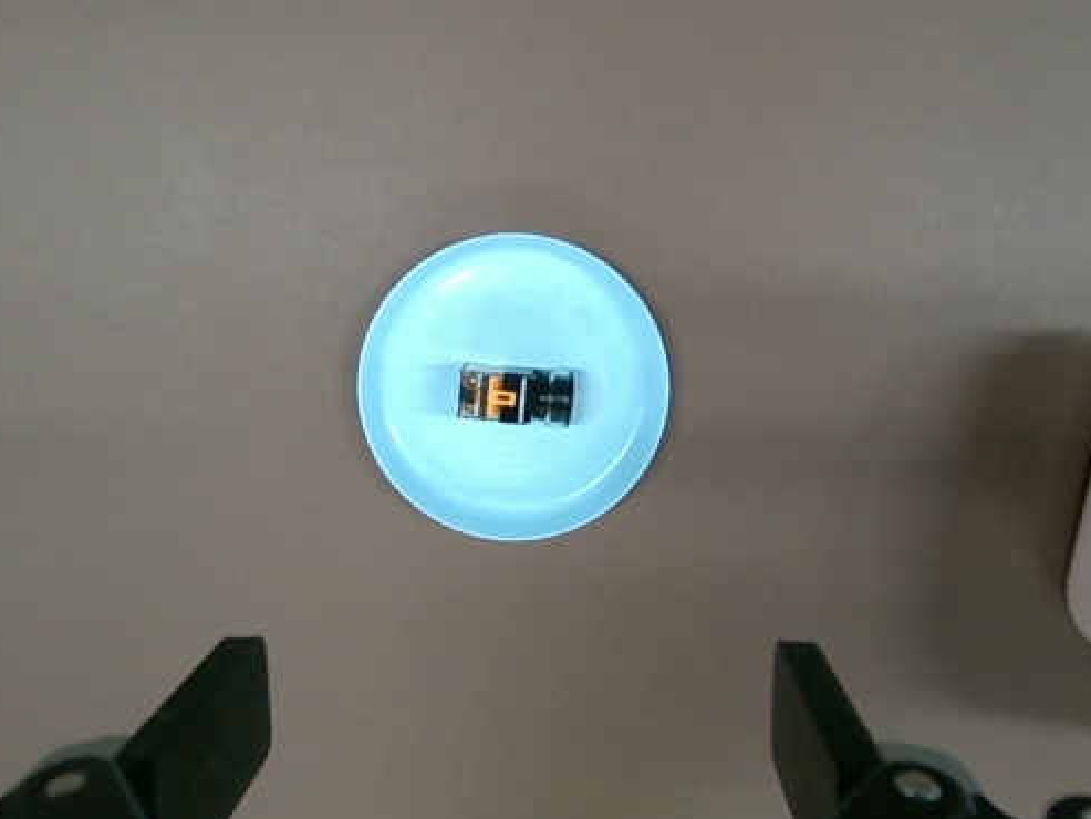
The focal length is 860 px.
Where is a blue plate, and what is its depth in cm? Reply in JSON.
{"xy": [512, 297], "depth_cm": 51.6}
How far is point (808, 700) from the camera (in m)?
0.128
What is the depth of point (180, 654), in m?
0.543
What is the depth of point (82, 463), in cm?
52.7
